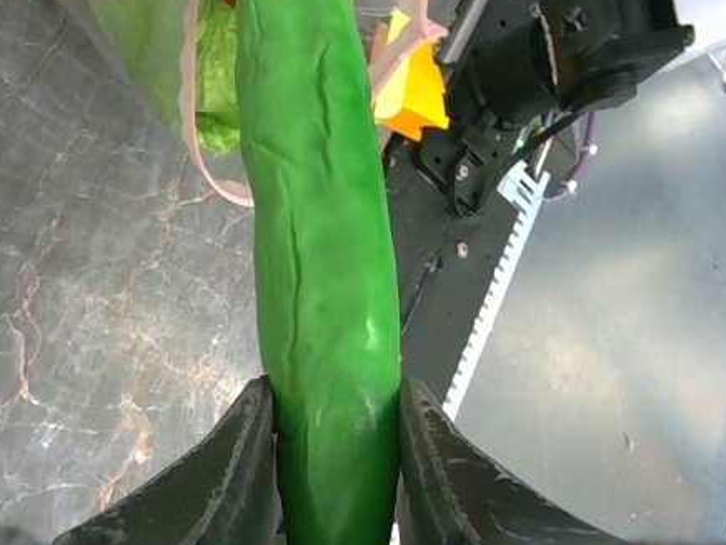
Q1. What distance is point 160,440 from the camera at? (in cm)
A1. 37.3

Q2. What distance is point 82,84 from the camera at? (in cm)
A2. 37.7

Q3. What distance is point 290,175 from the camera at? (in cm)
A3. 14.5

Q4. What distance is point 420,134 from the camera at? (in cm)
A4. 49.6

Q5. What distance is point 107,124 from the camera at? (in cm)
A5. 38.2

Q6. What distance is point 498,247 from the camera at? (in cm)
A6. 53.2

